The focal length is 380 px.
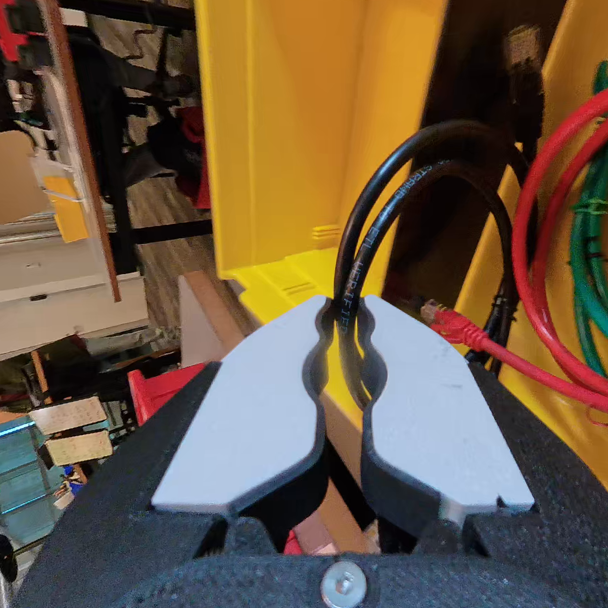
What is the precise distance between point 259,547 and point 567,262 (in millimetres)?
187

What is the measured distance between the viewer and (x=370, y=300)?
0.120 meters

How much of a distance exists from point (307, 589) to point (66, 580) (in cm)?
3.5

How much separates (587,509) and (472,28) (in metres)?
0.150

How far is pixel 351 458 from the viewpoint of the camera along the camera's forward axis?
40.8 cm

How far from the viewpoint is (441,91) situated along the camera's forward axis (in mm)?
138

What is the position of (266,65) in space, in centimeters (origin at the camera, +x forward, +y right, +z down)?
(23.6, -1.9, -13.9)

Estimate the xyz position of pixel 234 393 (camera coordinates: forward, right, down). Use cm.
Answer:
(8.7, -1.5, 2.1)

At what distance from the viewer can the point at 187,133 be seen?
1826mm

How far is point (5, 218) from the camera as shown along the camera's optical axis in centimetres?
168.6

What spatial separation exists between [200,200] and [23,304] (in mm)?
3909

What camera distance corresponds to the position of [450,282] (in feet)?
0.688

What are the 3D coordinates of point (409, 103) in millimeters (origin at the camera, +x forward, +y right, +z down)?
(232, 66, -121)

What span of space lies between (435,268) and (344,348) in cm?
8.7

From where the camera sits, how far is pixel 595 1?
0.144m

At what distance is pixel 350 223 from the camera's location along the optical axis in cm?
13.1

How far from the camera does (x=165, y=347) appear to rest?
430.7 cm
